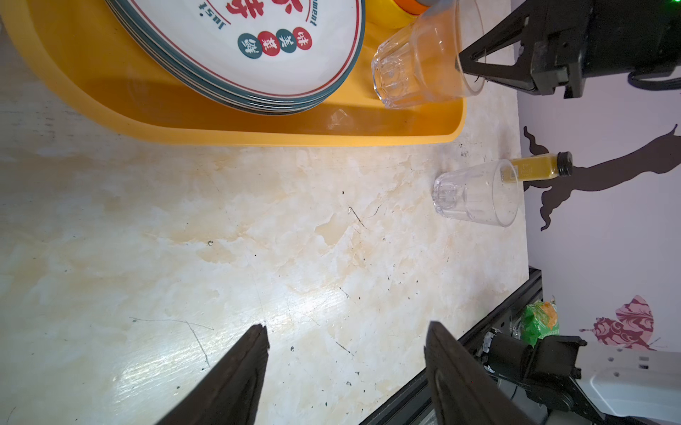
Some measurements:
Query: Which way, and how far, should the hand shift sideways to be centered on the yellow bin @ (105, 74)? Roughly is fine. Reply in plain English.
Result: Taken left-right from the claw, the yellow bin @ (105, 74) is located 157 mm left.
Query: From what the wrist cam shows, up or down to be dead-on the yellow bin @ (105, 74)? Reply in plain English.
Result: To point straight at the yellow bin @ (105, 74), the robot's hand shifts in its camera picture up.
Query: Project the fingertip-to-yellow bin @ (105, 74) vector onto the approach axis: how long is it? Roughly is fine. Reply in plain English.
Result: Moving straight along its axis, the tool tip reaches the level of the yellow bin @ (105, 74) after 117 mm.
